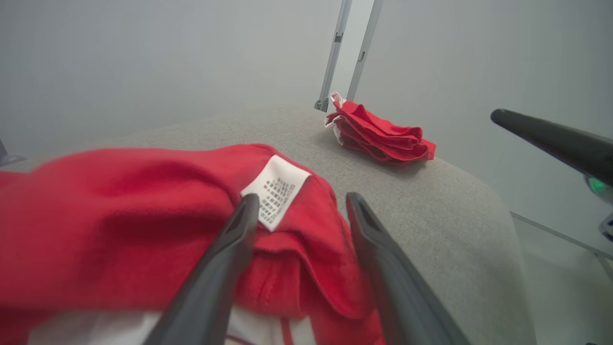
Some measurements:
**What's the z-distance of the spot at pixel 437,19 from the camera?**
27.0 inches

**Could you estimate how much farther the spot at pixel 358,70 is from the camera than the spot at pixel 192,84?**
10.3 inches

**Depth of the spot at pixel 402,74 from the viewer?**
30.8 inches

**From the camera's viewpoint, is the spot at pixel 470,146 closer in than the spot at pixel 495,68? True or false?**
false

